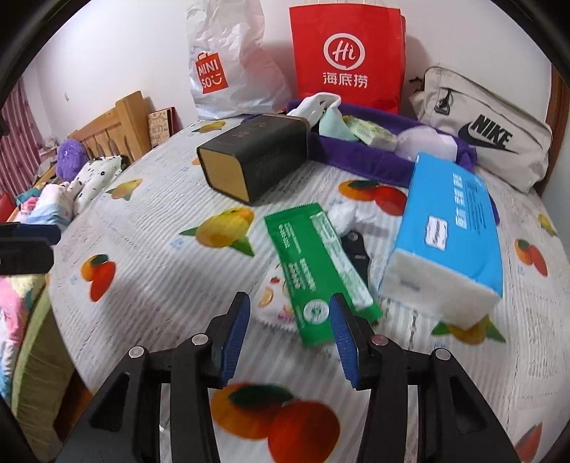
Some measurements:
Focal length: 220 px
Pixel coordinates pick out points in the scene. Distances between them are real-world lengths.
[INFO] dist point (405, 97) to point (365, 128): 274 mm
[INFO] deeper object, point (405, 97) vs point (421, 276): point (405, 97)
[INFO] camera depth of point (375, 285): 162 mm
